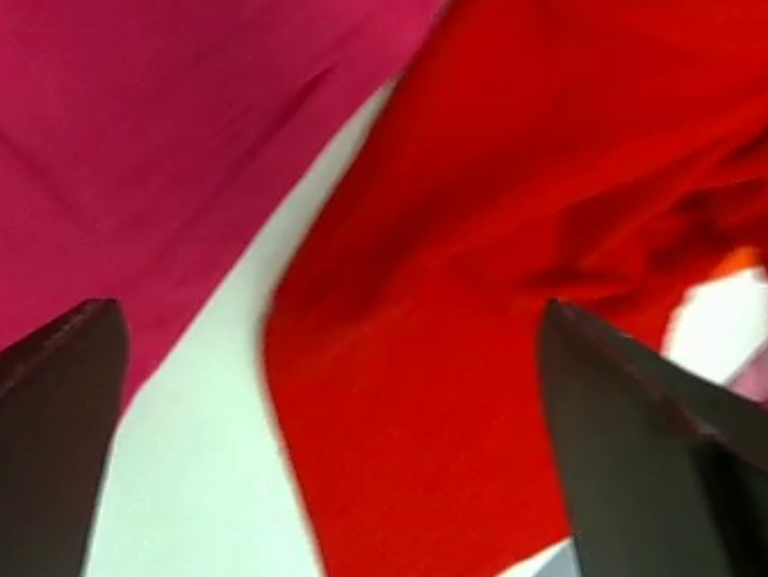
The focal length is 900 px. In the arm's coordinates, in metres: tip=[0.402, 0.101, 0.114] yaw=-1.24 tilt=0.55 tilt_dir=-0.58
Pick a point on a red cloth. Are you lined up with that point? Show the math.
Red cloth: pixel (609, 122)
Spot straight below the gripper: (149, 87)
Gap right in the picture ~ 0.130 m
Gap up in the picture ~ -0.026 m
Picture right, in the arm's axes = (cos(yaw), sin(yaw)) = (cos(-1.24), sin(-1.24)) = (0.325, -0.946)
Picture up, in the arm's axes = (-sin(yaw), cos(yaw)) = (0.946, 0.325)
Move = gap right * picture right + gap up * picture up = 0.130 * (0.325, -0.946) + (-0.026) * (0.946, 0.325) = (0.018, -0.131) m
New position = tip + move = (0.402, 0.101) + (0.018, -0.131) = (0.420, -0.030) m
Distance to move = sqrt(0.018**2 + (-0.131)**2) = 0.132 m
Lined up (within 0.02 m)? 0.132 >= 0.02, so no
